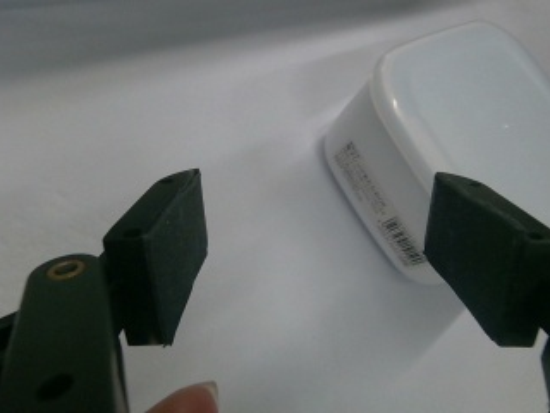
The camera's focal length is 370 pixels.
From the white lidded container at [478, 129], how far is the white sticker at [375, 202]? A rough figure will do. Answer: around 0.06 meters
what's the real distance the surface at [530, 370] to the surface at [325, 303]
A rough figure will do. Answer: around 0.14 meters
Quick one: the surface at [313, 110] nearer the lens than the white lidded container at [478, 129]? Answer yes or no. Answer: no
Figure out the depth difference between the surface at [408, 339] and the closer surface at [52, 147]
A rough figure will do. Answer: around 0.03 meters
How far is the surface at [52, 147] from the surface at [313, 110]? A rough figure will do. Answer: around 0.13 meters
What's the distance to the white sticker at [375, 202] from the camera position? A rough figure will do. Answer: around 0.18 meters
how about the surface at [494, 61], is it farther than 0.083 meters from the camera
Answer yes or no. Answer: yes
